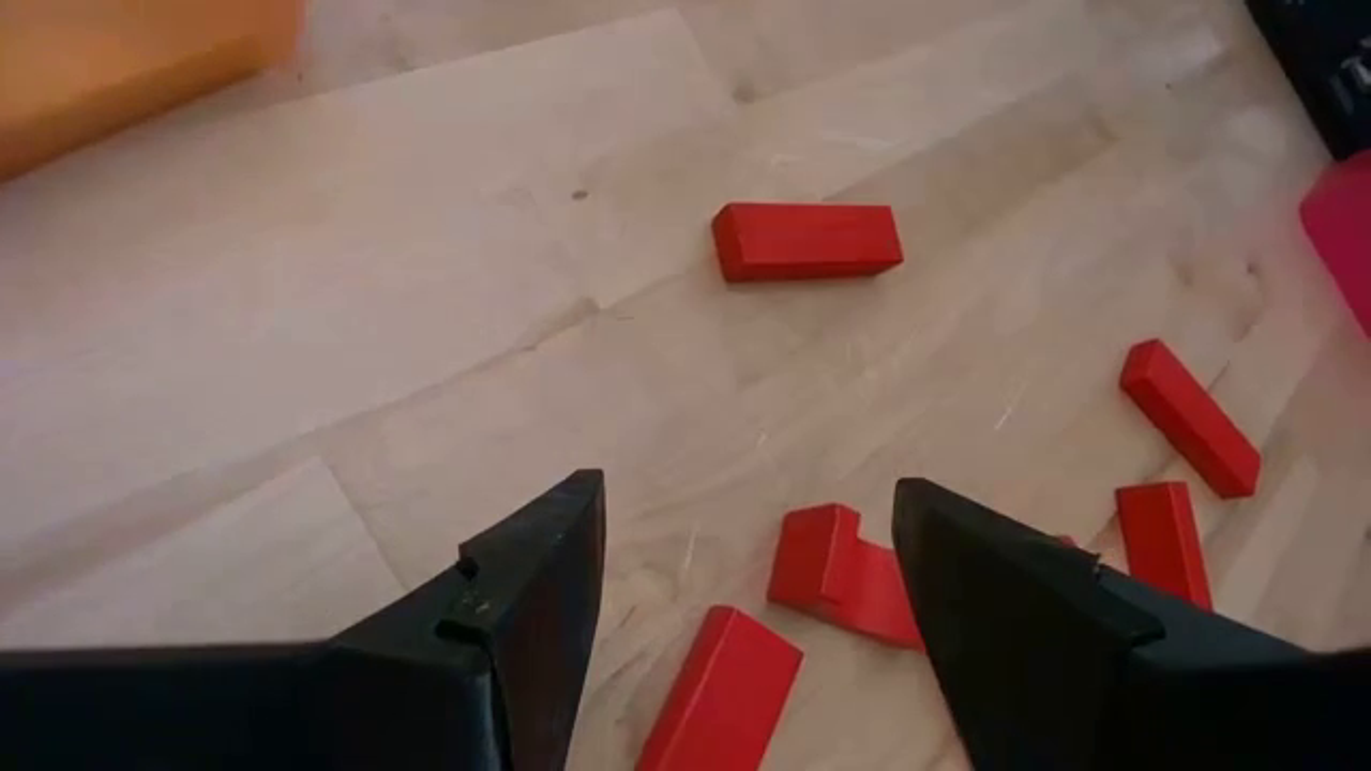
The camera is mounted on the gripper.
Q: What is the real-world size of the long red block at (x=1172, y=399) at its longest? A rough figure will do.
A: 9 cm
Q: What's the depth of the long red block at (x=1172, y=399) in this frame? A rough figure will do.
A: 34 cm
